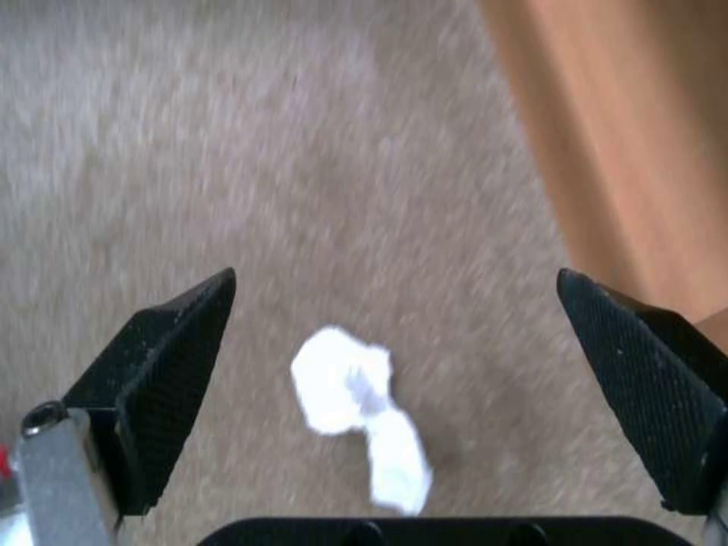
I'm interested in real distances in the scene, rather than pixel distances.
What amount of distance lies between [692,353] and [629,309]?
0.01 meters

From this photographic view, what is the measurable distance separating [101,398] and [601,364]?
0.388ft

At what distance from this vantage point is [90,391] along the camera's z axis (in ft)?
0.23

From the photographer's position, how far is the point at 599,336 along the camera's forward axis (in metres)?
0.10

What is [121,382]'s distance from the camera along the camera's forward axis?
72mm

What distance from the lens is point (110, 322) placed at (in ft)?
0.97

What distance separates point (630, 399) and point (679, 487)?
0.055 ft

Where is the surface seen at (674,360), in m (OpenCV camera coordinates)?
(0.065, 0.014, 0.076)

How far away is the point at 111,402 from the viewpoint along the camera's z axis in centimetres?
6.8

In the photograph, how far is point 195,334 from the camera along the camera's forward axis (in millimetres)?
94

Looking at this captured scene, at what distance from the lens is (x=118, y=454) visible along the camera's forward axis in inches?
2.74

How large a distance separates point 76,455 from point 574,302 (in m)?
0.12

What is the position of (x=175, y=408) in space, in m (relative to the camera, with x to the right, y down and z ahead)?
(-0.044, 0.024, 0.086)

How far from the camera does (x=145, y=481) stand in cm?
7.5

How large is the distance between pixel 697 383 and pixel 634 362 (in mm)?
15

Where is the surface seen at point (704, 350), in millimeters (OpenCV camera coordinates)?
(73, 13, 79)

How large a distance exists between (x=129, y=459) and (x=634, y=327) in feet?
0.37

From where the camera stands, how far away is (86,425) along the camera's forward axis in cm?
6.5
